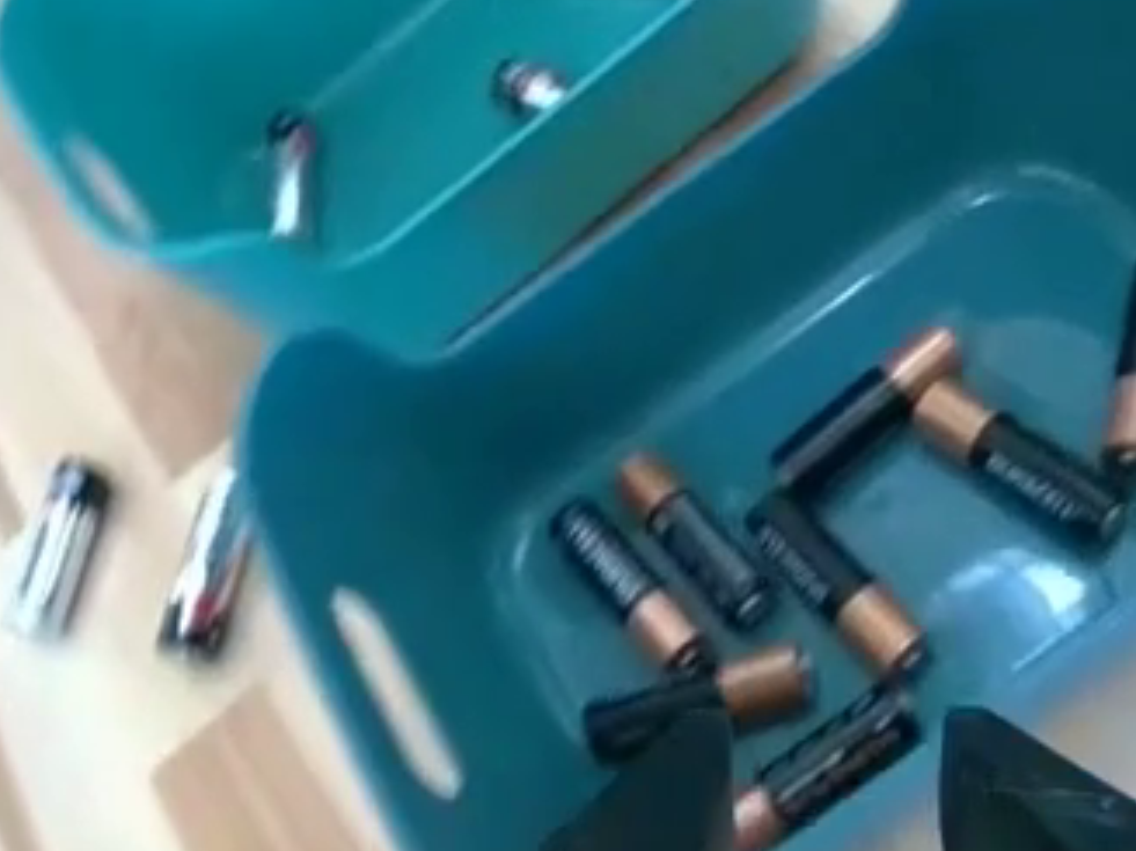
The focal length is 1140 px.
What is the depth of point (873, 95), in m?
0.25
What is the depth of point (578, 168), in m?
0.28
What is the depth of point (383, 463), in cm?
24.1
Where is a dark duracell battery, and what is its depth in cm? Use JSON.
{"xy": [623, 578], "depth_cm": 25.1}
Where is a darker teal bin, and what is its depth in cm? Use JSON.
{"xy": [1033, 140], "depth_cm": 26.6}
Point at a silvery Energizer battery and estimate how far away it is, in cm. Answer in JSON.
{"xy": [74, 508], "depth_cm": 31.8}
